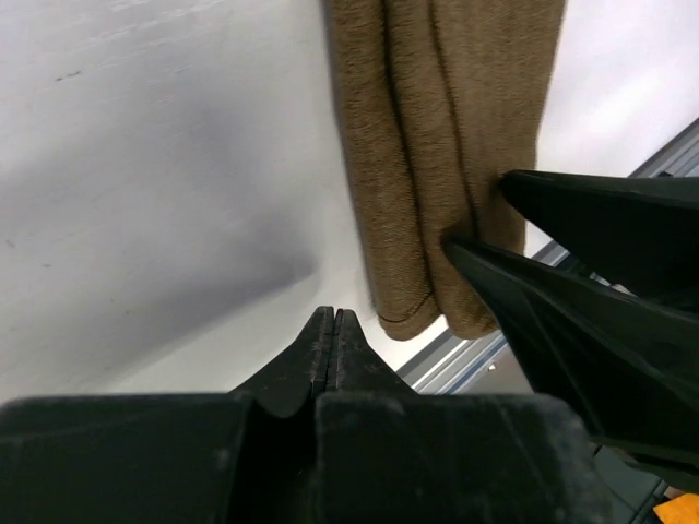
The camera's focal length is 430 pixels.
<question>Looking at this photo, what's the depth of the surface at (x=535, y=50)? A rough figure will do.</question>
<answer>The depth is 14 centimeters.</answer>
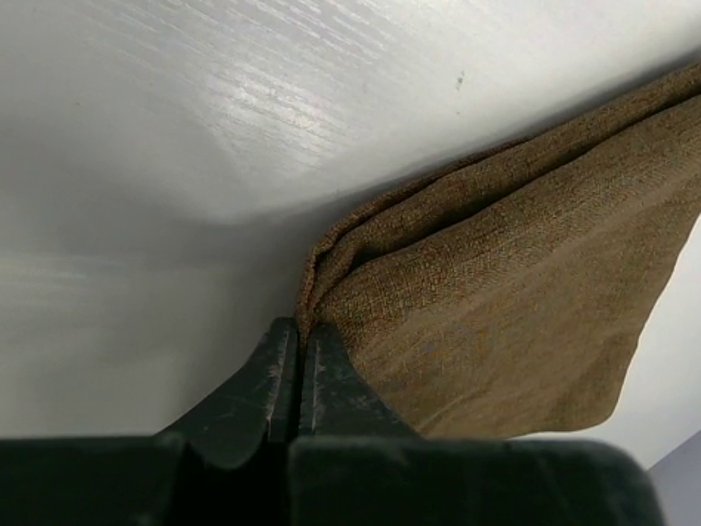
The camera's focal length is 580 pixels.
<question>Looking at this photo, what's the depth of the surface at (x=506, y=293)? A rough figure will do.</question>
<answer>The depth is 19 centimeters.</answer>
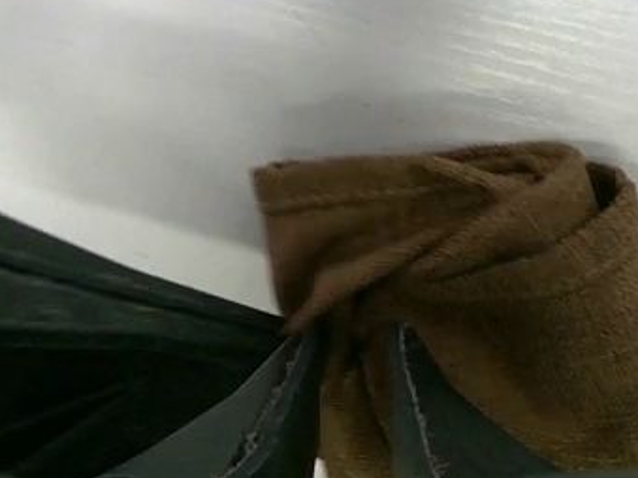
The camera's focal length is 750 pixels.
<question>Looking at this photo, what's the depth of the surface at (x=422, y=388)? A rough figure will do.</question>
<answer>The depth is 11 centimeters.</answer>
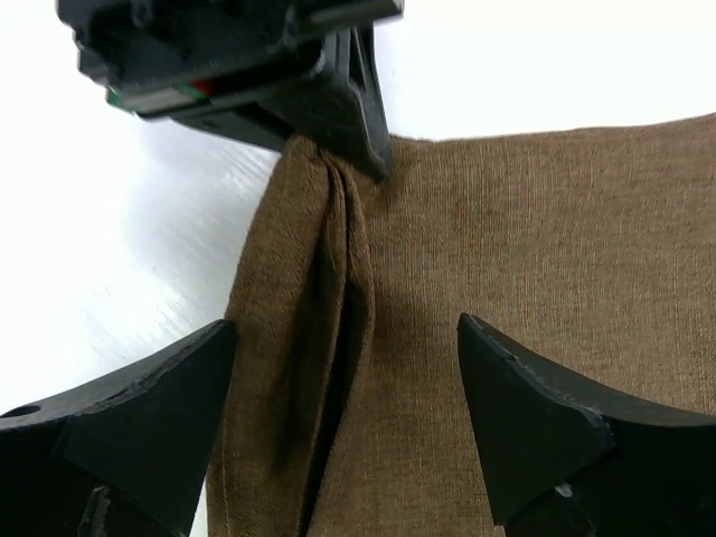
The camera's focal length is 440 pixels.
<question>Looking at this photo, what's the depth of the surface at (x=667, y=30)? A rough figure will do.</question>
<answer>The depth is 20 centimeters.</answer>
